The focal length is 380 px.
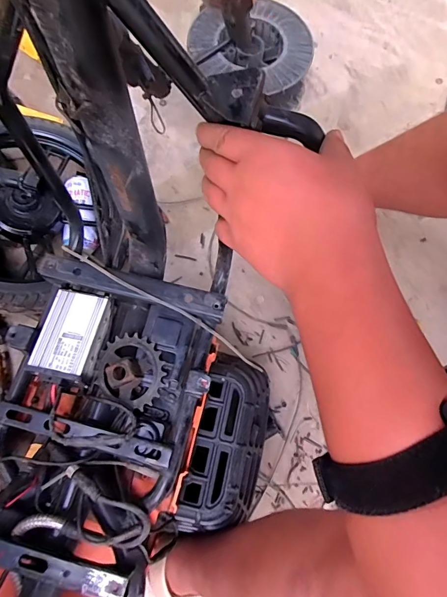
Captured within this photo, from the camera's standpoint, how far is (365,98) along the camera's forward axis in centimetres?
92.7

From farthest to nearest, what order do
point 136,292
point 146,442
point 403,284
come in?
point 403,284 → point 136,292 → point 146,442

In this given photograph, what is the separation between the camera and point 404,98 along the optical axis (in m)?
0.93

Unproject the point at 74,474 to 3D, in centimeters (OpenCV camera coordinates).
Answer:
(-15.5, 18.3, 40.0)

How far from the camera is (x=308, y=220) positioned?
21.3 cm

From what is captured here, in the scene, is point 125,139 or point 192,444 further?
point 192,444

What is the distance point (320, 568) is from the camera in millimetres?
243

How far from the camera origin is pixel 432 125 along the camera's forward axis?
47.8 cm

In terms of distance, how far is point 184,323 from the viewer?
1.507 feet

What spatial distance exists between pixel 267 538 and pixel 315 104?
871 millimetres

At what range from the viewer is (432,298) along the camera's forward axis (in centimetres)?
76.3

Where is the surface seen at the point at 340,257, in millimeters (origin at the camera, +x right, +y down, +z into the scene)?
(61, -21, 200)

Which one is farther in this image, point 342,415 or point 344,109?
point 344,109

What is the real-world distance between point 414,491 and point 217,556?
0.33 meters

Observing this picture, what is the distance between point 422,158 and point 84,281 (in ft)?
1.45

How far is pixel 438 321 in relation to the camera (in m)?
0.75

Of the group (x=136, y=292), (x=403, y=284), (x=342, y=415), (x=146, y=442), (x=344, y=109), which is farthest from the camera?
(x=344, y=109)

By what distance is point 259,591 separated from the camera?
0.31m

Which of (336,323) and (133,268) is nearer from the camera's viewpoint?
(336,323)

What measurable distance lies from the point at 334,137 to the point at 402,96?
83.5 cm

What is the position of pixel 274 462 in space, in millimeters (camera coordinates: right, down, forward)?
(88, 284, 666)

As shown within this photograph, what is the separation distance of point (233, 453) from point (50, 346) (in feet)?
0.84

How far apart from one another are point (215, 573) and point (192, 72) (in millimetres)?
455
